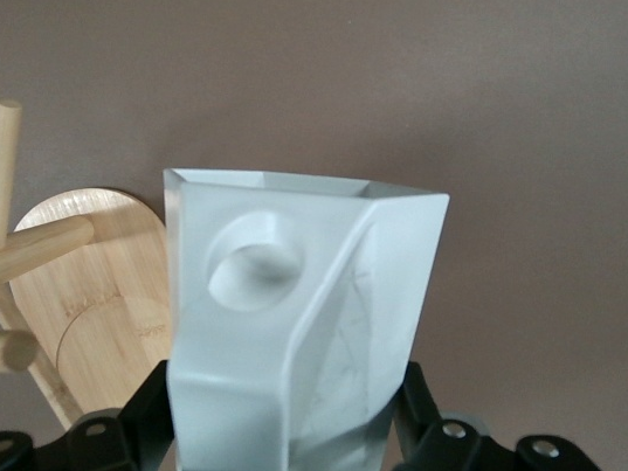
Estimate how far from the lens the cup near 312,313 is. 0.117 m.
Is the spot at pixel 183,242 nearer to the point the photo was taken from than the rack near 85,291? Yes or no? Yes.
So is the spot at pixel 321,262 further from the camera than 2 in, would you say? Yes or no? Yes.
